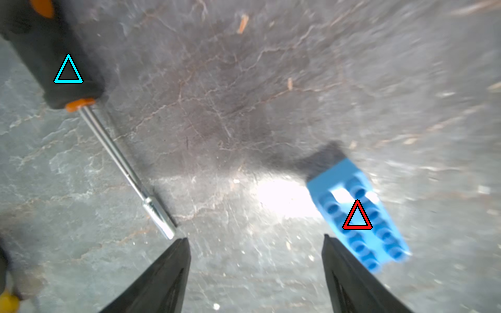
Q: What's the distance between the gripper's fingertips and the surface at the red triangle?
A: Roughly 6.3cm
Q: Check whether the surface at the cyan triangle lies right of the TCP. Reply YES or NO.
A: NO
